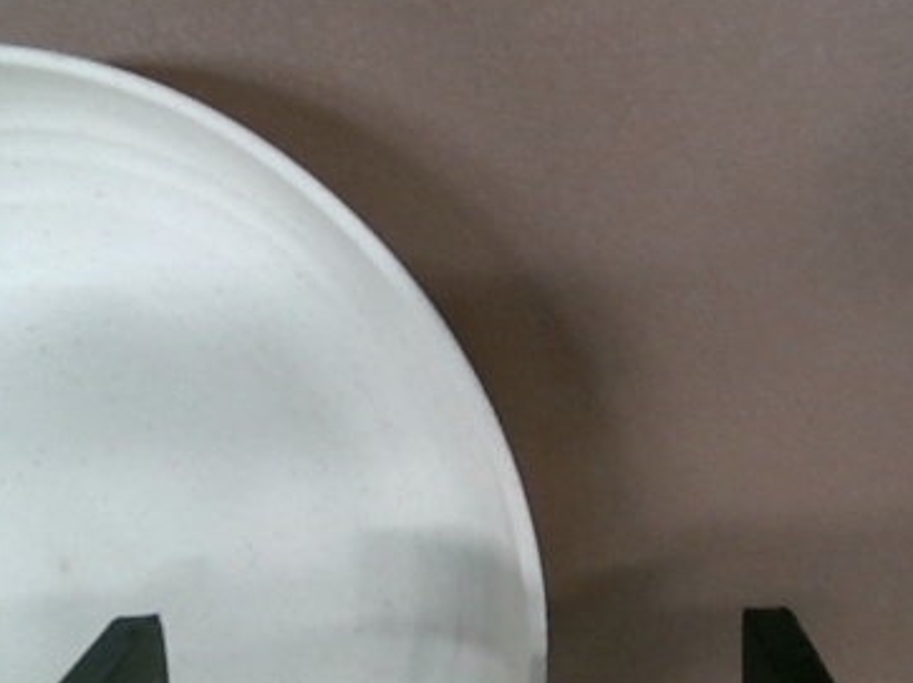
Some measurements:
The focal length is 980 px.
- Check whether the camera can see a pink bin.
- no
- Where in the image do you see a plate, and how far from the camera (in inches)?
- x=39, y=424, 7 inches
